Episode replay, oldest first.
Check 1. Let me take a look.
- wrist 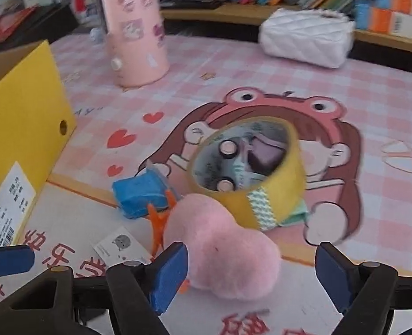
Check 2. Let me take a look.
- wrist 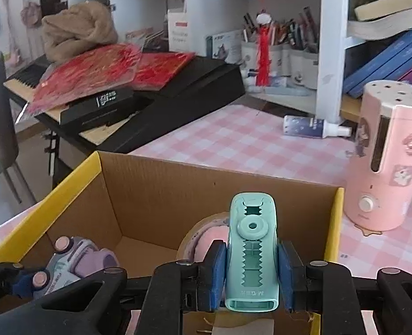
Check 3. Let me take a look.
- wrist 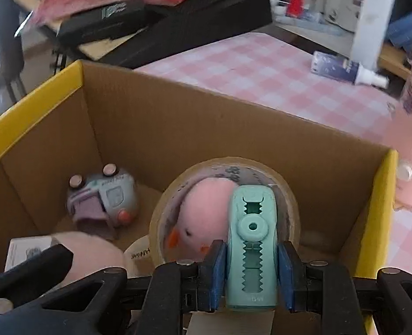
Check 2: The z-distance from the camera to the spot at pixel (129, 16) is 103.3 centimetres.
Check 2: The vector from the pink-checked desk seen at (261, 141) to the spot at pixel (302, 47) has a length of 30.8 centimetres.
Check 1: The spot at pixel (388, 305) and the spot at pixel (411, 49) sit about 46.7 centimetres from each other.
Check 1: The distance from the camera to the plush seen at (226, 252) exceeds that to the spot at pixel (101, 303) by 9.2 centimetres.
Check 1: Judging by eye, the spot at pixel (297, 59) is 42.3 centimetres from the camera.
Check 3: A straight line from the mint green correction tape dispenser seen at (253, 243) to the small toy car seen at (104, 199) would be 14.5 centimetres long.
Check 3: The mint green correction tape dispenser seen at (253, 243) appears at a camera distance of 13.1 centimetres.
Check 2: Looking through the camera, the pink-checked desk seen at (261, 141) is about 53.7 centimetres away.
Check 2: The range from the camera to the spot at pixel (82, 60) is 87.7 centimetres.
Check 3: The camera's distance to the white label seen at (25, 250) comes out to 15.0 centimetres.
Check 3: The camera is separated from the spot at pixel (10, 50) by 110.3 centimetres.
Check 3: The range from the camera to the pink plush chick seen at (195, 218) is 18.1 centimetres.
